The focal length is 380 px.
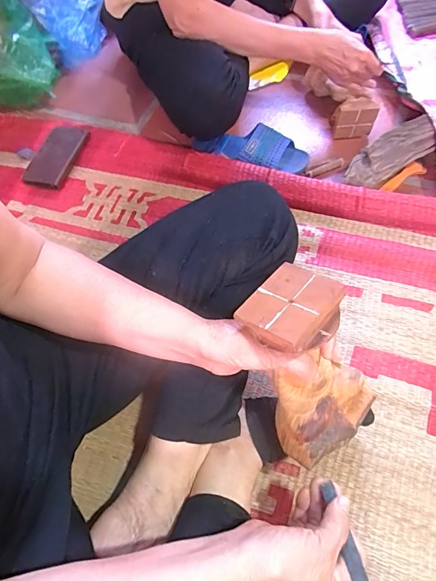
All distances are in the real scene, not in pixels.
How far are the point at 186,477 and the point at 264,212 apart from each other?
0.297 metres

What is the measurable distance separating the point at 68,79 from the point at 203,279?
29.84 inches

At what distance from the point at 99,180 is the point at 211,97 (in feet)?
0.841

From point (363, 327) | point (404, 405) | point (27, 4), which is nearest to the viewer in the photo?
point (404, 405)

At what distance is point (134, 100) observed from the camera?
83.5cm

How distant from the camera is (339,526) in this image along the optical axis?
32.3 cm

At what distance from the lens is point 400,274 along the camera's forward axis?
1.873 feet

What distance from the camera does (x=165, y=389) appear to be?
41.4 cm

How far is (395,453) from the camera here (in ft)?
1.483

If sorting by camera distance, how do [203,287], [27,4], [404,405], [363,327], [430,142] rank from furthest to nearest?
[27,4]
[430,142]
[363,327]
[404,405]
[203,287]

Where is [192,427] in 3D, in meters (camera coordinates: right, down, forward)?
(-0.027, 0.147, 0.401)

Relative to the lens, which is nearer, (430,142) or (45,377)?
(45,377)

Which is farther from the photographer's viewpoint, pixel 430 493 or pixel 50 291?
pixel 430 493

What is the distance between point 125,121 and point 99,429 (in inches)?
24.88

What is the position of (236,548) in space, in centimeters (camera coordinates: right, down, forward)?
(1.5, 20.7, 29.8)

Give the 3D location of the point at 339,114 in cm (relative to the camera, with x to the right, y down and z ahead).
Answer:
(21.7, -31.3, 66.3)

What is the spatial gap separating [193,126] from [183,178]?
9.1cm

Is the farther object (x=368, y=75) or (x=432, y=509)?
(x=368, y=75)

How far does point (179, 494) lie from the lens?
0.402 metres

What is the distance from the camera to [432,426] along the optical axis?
46.3 centimetres

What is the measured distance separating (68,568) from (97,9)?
0.984 meters

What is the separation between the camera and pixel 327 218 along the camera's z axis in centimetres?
64.0

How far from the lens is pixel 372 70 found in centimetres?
64.4
